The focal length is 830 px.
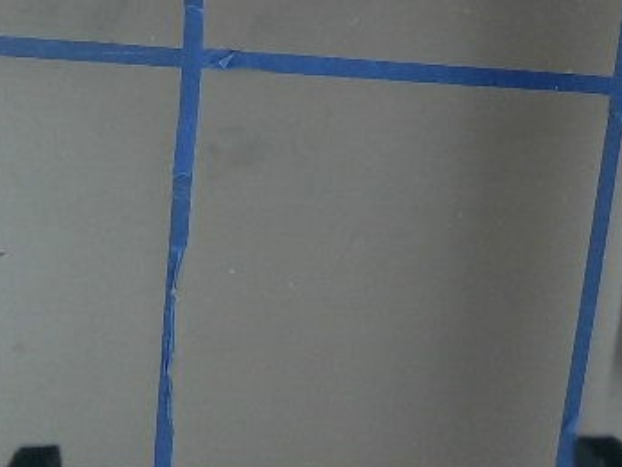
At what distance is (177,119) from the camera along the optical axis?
0.430 meters

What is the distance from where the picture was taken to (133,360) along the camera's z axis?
1.513 ft

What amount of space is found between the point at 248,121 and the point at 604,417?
11.04 inches

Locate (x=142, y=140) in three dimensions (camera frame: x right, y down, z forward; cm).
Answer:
(-8.8, -4.8, 43.0)

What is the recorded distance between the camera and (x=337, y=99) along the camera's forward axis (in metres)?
0.441

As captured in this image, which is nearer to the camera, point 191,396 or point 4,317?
point 4,317

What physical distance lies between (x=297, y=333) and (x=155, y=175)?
120 mm

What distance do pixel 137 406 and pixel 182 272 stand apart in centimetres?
8.2

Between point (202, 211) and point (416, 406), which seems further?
point (416, 406)

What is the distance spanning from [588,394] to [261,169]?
0.240m

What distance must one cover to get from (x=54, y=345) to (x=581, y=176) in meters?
0.307

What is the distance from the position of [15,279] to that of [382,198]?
7.97 inches

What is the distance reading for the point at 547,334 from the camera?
0.500m

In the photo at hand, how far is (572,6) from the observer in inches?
17.71

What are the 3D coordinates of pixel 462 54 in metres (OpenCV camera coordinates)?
(0.082, -0.096, 0.447)

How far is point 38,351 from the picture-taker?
0.451 meters

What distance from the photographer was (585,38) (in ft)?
1.495

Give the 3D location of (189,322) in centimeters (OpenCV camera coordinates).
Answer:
(-6.7, 4.9, 46.1)

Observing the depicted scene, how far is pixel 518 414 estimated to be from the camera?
0.511 meters

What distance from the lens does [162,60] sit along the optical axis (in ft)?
1.377
